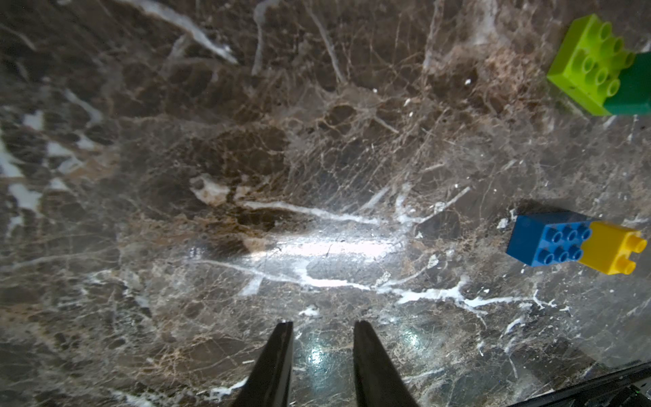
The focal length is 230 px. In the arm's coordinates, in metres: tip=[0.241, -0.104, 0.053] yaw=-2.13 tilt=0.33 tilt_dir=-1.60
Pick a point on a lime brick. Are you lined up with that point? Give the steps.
Lime brick: at (584, 53)
Spot straight below the gripper: (301, 270)
Offset right in the picture ≈ 0.173 m
Offset up in the picture ≈ 0.115 m
Picture right, in the arm's axes = (cos(yaw), sin(yaw)) = (cos(-2.13), sin(-2.13)) = (-0.531, -0.848)
Picture up, in the arm's axes = (-sin(yaw), cos(yaw)) = (0.848, -0.531)
Move = offset right × picture right + offset up × picture up = 0.173 × (-0.531, -0.848) + 0.115 × (0.848, -0.531) = (0.006, -0.208) m
Goal = tip + move = (0.241, -0.104) + (0.006, -0.208) = (0.247, -0.312) m
Distance to move = √(0.006² + (-0.208)²) = 0.208 m
Lined up (within 0.02 m)? 0.208 ≥ 0.02, so no
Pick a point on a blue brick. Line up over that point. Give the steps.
Blue brick: at (548, 236)
Spot straight below the gripper: (301, 270)
Offset right in the picture ≈ 0.174 m
Offset up in the picture ≈ 0.007 m
Picture right, in the arm's axes = (cos(yaw), sin(yaw)) = (cos(-2.13), sin(-2.13)) = (-0.531, -0.848)
Picture up, in the arm's axes = (-sin(yaw), cos(yaw)) = (0.848, -0.531)
Move = offset right × picture right + offset up × picture up = 0.174 × (-0.531, -0.848) + 0.007 × (0.848, -0.531) = (-0.086, -0.151) m
Goal = tip + move = (0.241, -0.104) + (-0.086, -0.151) = (0.155, -0.255) m
Distance to move = √((-0.086)² + (-0.151)²) = 0.174 m
Lined up before the move (within 0.02 m)? 0.174 ≥ 0.02, so no
